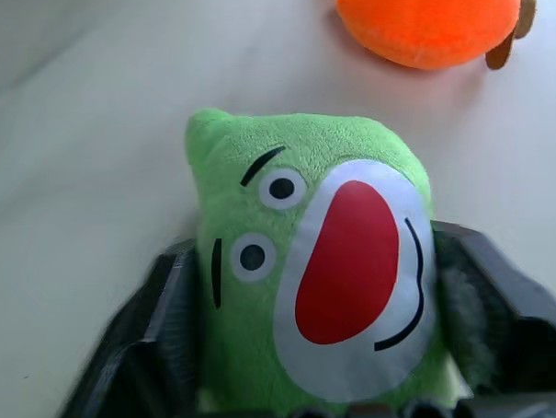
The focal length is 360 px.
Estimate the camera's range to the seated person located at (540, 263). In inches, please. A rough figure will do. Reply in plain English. No seated person in view, so I can't say.
